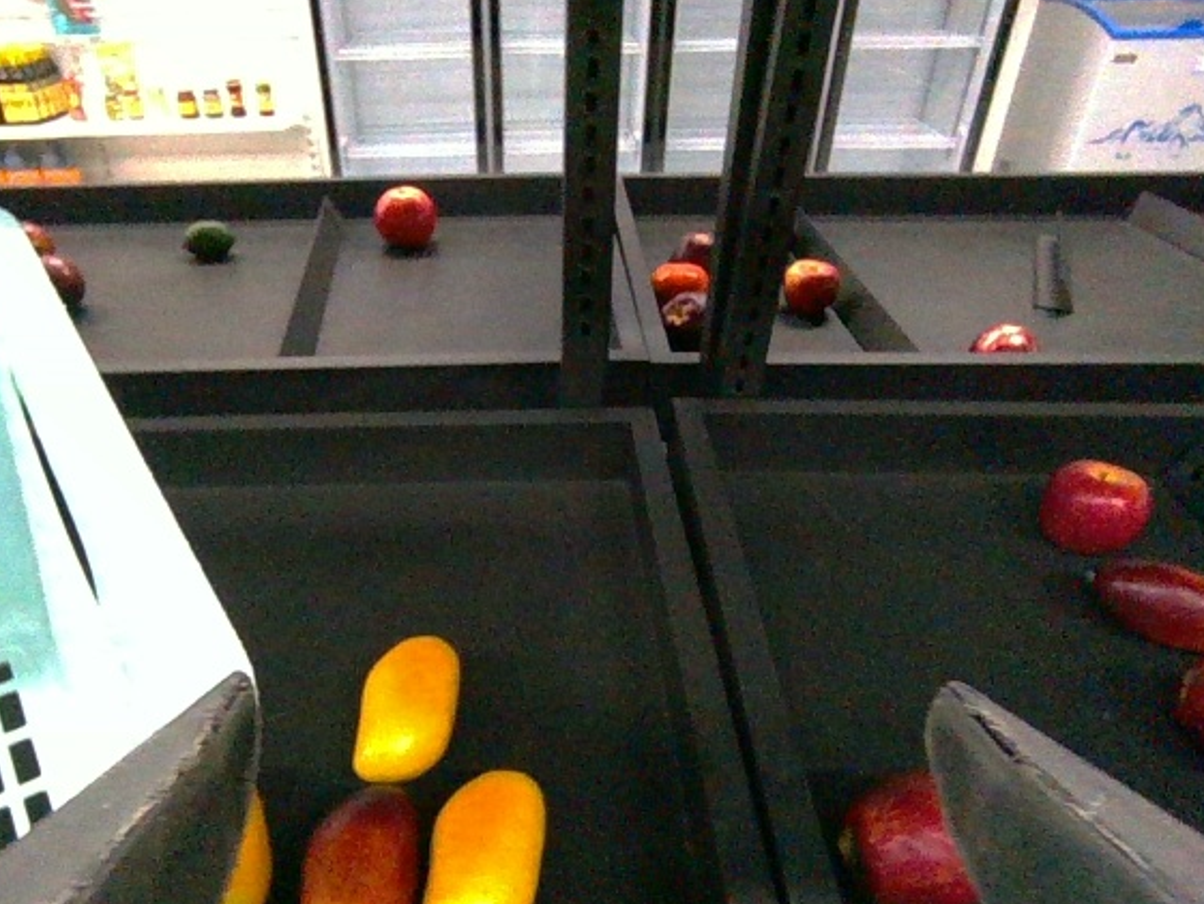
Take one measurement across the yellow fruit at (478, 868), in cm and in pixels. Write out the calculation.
Real size ~ 6.2 cm
Edges: (430, 861), (537, 877)
Size in the image = sqrt((537 - 430)**2 + (877 - 861)**2) = 108 px
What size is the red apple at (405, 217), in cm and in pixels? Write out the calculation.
Real size ~ 9.9 cm
Edges: (405, 185), (405, 248)
Size in the image = 248 - 185 = 63 px
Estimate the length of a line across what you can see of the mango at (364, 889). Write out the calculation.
Real size ~ 6.4 cm
Edges: (303, 881), (416, 897)
Size in the image = sqrt((416 - 303)**2 + (897 - 881)**2) = 114 px
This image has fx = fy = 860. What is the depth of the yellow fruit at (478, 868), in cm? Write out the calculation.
Depth = focal length * real size / size in the image = 860 * 6.2 / 108 = 49.4 cm
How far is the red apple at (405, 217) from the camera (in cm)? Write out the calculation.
Depth = focal length * real size / size in the image = 860 * 9.9 / 63 = 135.1 cm
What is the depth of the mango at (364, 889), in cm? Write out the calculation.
Depth = focal length * real size / size in the image = 860 * 6.4 / 114 = 48.3 cm
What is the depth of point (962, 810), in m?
0.093
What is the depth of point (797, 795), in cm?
49.5
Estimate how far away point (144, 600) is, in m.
0.194
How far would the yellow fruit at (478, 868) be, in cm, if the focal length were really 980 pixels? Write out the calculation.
Depth = focal length * real size / size in the image = 980 * 6.2 / 108 = 56.3 cm
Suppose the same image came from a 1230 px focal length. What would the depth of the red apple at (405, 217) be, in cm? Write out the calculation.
Depth = focal length * real size / size in the image = 1230 * 9.9 / 63 = 193.3 cm
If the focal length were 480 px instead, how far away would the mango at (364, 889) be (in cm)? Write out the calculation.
Depth = focal length * real size / size in the image = 480 * 6.4 / 114 = 26.9 cm
